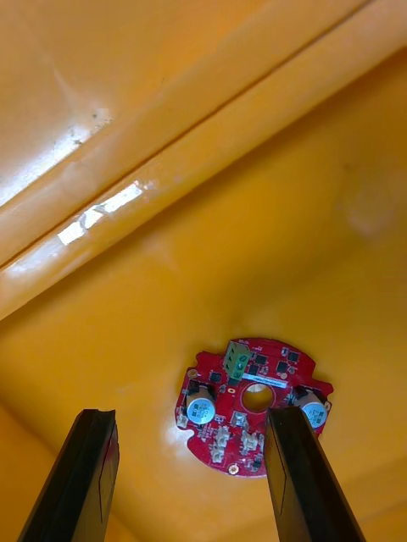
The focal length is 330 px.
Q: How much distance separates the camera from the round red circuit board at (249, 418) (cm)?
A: 20.0 centimeters
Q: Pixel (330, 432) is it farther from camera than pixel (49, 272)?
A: Yes
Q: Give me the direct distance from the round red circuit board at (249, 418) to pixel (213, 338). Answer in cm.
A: 5.4 centimeters
